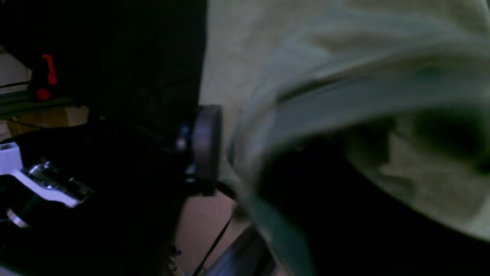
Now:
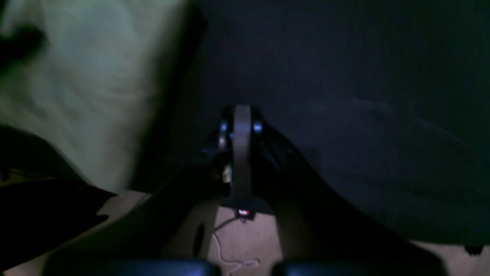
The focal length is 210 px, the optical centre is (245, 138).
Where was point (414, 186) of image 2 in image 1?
out of view
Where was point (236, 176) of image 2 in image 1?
on the gripper
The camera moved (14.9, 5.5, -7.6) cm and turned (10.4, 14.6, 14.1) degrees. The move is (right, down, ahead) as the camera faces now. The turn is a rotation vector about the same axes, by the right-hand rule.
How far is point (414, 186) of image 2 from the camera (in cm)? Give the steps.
Match in image 1: out of view, so can't triangulate
Depth by eye ≈ 18.1 cm
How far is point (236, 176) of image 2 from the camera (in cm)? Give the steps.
Match in image 1: it moves with the camera, so can't triangulate
Depth by eye ≈ 9.4 cm
